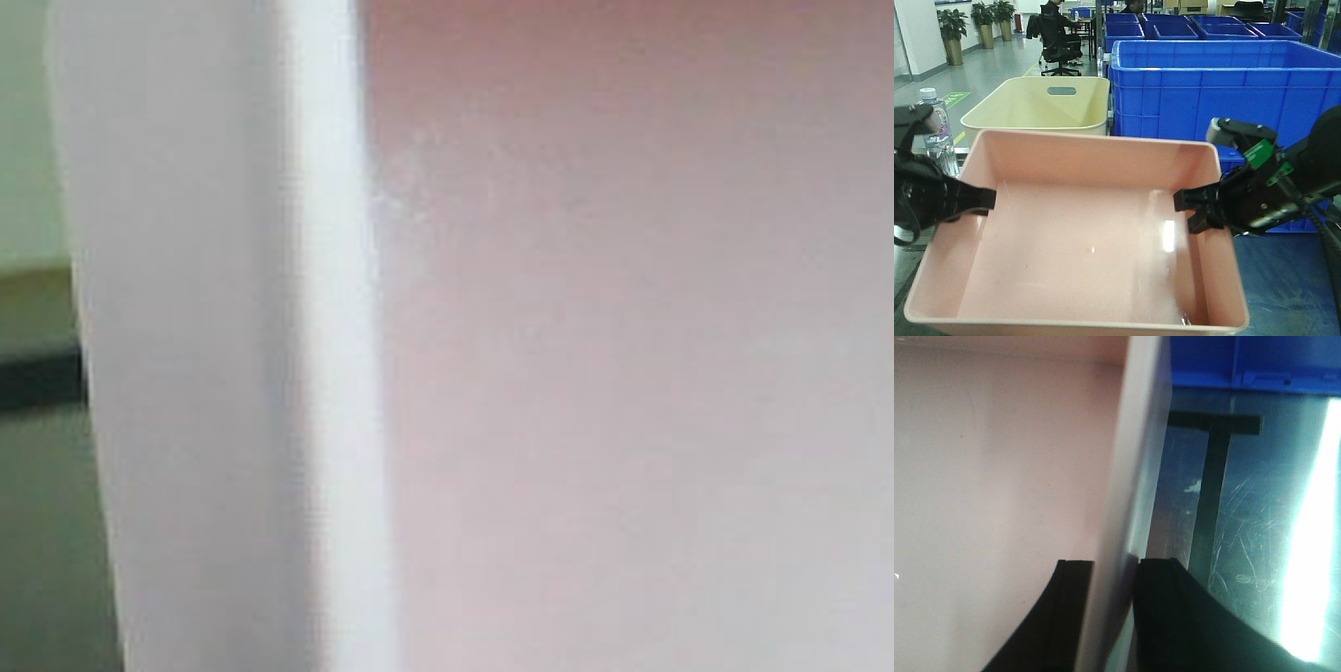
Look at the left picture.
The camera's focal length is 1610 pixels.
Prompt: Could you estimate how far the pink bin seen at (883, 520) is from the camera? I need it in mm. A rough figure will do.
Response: 221 mm.

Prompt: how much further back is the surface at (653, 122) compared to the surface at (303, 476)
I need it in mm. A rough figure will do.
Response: 141 mm.

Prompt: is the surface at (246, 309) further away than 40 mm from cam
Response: Yes.

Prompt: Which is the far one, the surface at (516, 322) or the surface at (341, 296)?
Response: The surface at (516, 322).

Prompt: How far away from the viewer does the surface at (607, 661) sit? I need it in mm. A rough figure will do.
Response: 208 mm.

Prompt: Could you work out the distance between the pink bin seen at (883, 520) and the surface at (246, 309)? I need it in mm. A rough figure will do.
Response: 147 mm.

